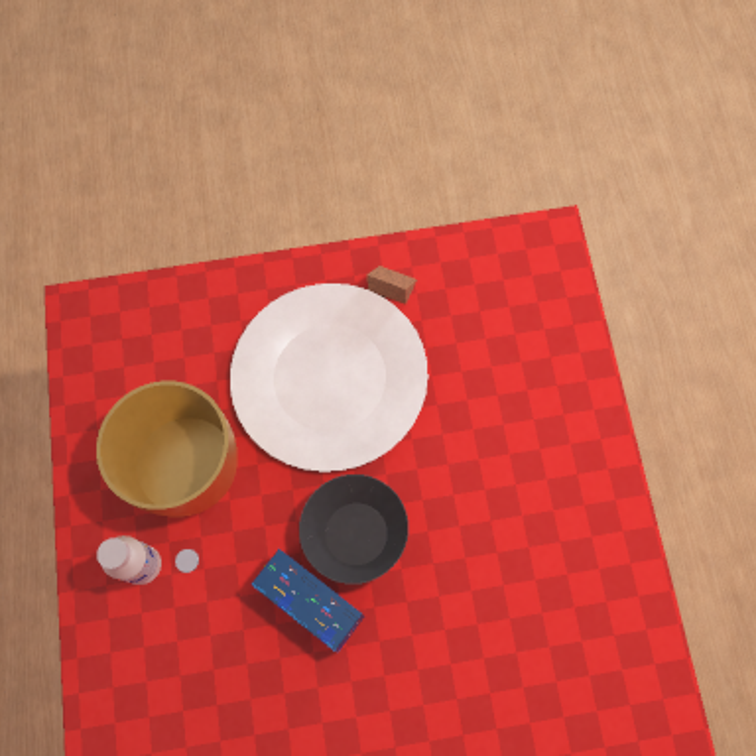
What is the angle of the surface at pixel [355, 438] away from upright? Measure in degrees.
75
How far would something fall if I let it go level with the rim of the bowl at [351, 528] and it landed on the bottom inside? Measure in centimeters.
4.4
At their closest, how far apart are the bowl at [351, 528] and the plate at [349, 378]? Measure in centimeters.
2.6
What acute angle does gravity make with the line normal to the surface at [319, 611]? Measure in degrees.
0
